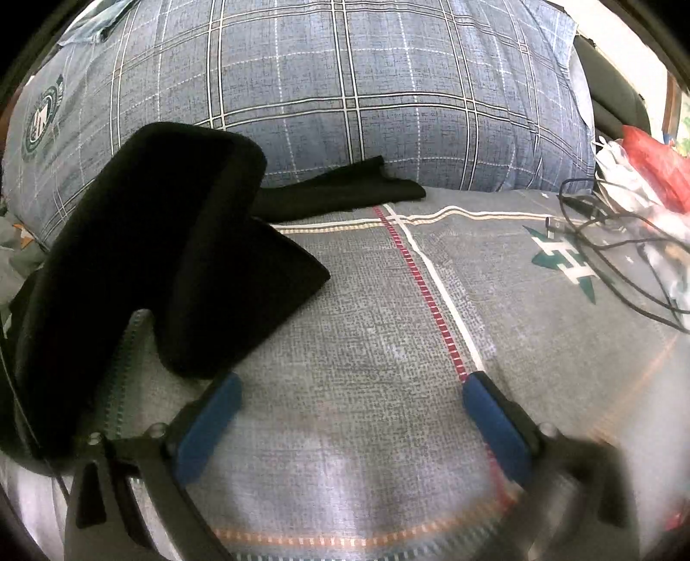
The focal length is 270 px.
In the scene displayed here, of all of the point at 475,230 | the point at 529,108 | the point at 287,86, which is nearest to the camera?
the point at 475,230

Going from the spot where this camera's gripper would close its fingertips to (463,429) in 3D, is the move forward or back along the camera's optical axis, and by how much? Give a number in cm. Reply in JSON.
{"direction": "back", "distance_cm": 3.4}

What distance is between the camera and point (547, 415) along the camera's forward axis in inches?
3.69

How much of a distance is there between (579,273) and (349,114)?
0.948 ft

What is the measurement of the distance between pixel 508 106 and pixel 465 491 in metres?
0.43

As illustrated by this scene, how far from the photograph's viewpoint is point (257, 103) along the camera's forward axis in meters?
0.23

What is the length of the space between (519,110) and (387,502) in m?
0.46

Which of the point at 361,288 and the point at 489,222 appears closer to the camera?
the point at 361,288

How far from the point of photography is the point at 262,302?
0.13 metres

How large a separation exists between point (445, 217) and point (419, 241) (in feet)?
0.17

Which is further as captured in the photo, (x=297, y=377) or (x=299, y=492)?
(x=297, y=377)

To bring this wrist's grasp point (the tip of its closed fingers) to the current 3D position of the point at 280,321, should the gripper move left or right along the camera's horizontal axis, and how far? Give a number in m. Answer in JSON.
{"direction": "left", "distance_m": 0.037}

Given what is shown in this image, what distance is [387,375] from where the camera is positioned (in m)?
0.11

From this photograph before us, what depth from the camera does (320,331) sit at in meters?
0.13

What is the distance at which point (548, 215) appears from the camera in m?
0.25

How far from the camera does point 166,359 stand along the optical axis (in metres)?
0.10

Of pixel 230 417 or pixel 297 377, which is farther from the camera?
pixel 297 377

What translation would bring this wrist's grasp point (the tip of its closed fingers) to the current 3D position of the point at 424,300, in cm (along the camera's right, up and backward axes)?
(4.0, 3.5, -1.6)

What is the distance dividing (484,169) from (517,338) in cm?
29.4

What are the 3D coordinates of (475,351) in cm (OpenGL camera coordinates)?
(6.2, -2.8, -12.1)

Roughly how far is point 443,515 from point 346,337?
0.09 m

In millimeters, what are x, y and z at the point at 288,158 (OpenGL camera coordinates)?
(-74, 164, -279)

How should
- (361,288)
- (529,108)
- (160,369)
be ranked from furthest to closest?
(529,108)
(361,288)
(160,369)

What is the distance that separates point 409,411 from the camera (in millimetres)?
102

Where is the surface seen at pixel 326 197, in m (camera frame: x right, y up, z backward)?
(-0.023, 0.094, -0.240)

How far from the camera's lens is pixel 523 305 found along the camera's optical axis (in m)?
0.14

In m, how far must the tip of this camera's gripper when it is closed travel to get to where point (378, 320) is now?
0.03
